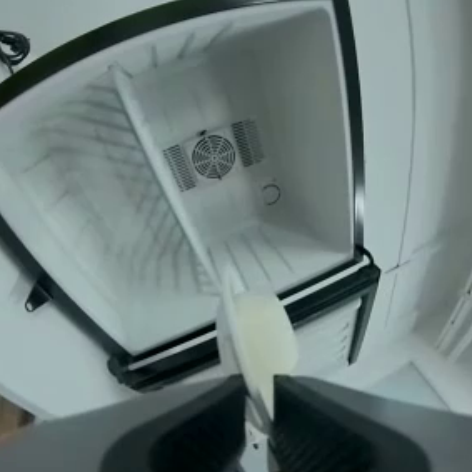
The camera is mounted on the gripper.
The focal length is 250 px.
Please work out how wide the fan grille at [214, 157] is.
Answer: About 8.3 cm
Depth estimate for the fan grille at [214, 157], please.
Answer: About 44.0 cm
